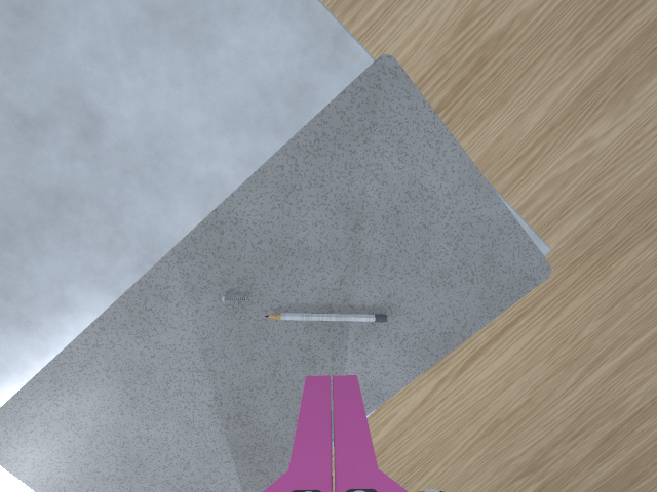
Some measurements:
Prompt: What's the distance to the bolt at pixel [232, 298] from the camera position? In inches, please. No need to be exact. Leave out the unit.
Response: 14

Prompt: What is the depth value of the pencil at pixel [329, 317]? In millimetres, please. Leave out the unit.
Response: 352

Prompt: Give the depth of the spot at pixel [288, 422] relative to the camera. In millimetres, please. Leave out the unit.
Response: 386

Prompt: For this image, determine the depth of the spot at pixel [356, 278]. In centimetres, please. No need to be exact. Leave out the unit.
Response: 35

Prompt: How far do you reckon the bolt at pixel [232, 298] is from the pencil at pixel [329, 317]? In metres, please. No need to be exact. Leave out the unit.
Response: 0.10

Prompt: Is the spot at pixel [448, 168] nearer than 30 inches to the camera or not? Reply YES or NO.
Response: YES

